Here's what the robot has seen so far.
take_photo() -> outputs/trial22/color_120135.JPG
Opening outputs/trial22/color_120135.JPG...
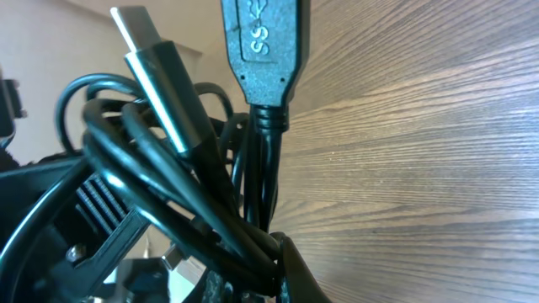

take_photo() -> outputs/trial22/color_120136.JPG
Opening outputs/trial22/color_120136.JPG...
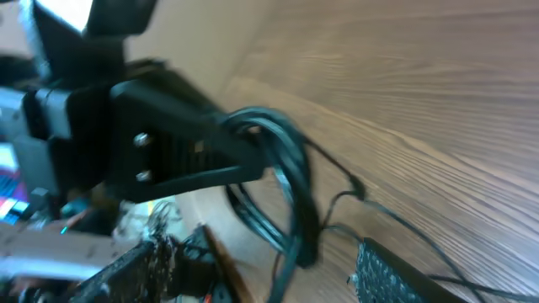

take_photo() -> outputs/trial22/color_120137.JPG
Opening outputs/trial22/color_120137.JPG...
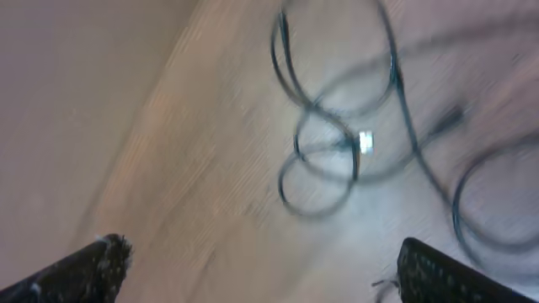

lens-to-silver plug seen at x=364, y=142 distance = 0.316 m.
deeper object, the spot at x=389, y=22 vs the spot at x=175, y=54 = The spot at x=175, y=54.
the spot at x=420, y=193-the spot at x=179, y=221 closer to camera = The spot at x=420, y=193.
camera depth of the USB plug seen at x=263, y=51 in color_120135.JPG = 0.082 m.
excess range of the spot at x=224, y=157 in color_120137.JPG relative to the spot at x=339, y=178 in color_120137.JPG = 0.070 m.
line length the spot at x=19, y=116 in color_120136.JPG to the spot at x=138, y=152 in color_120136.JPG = 0.046 m.
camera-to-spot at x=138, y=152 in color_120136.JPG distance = 0.134 m.
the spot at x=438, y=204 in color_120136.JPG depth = 0.319 m.
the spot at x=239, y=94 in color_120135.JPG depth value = 0.752 m.
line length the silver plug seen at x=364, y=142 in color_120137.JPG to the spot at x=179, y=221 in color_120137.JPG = 0.317 m.
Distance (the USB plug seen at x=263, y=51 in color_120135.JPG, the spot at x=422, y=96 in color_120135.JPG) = 0.327 m.
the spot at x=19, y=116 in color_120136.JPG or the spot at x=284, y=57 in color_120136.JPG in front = The spot at x=19, y=116 in color_120136.JPG.
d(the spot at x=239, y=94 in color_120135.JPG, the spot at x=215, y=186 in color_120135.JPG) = 0.693 m.
